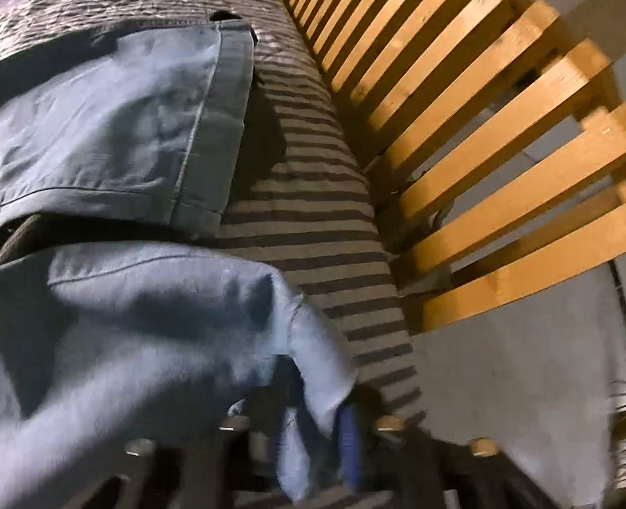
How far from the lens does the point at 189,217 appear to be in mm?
156

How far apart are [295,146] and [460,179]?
0.515 ft

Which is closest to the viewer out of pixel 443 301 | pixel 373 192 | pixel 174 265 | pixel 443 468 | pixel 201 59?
pixel 443 468

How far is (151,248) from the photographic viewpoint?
12.7cm

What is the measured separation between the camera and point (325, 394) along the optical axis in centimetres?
9.4

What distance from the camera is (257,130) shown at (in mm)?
274

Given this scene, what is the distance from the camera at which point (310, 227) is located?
25.8 centimetres

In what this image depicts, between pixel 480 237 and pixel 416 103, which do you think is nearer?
pixel 480 237

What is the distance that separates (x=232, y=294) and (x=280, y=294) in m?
0.020

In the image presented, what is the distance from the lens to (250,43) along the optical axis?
8.60 inches

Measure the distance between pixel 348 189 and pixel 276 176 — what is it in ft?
0.239

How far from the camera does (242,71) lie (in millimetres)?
194

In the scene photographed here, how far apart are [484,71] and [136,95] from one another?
254 mm

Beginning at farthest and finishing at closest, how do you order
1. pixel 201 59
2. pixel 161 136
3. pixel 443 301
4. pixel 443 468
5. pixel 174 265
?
pixel 443 301
pixel 201 59
pixel 161 136
pixel 174 265
pixel 443 468

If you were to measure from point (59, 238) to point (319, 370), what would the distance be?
140 mm

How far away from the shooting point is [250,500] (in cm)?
14.9

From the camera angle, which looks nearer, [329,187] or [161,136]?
[161,136]

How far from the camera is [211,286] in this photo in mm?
119

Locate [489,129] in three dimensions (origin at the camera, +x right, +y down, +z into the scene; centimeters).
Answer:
(13.4, -9.9, 19.4)

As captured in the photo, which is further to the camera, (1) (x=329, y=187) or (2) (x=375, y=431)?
(1) (x=329, y=187)

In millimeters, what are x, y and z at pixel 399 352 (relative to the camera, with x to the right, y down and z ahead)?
(74, 83, 246)

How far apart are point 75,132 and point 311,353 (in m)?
0.178

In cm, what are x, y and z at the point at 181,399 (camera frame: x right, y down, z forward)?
(-5.4, 5.8, 10.8)
